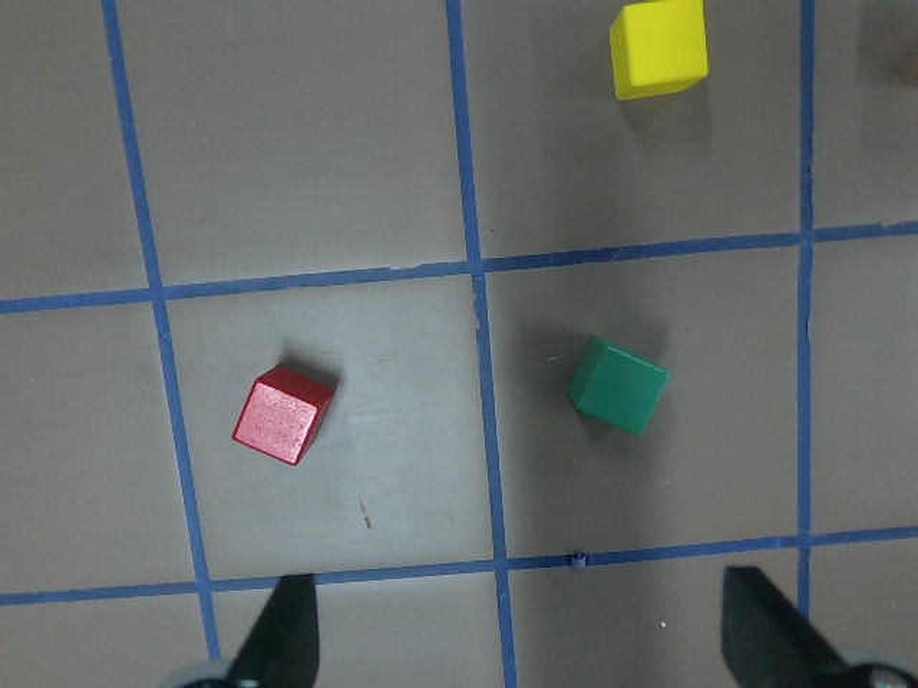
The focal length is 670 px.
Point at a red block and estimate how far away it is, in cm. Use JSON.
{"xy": [284, 409], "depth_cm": 45.8}
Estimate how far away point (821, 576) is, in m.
0.53
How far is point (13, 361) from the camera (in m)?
0.50
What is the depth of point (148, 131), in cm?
47.4
